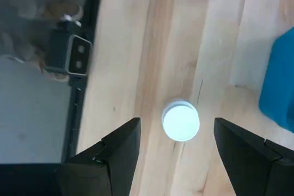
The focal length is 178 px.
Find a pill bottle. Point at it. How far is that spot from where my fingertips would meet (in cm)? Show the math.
Where the fingertips would meet: at (181, 127), depth ≈ 10.9 cm
Pill bottle: at (181, 121), depth ≈ 17.4 cm
Ahead = object depth − fingertip depth = 17.4 − 10.9 = 6.5 cm
Right of the fingertips ≈ 0.5 cm
Down from the fingertips ≈ 0.5 cm
Straight-line distance = √(ahead² + right² + down²) = √(6.5² + 0.5² + 0.5²) = 6.5 cm
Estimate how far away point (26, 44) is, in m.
0.232
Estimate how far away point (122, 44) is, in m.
0.238
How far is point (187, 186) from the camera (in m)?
0.249
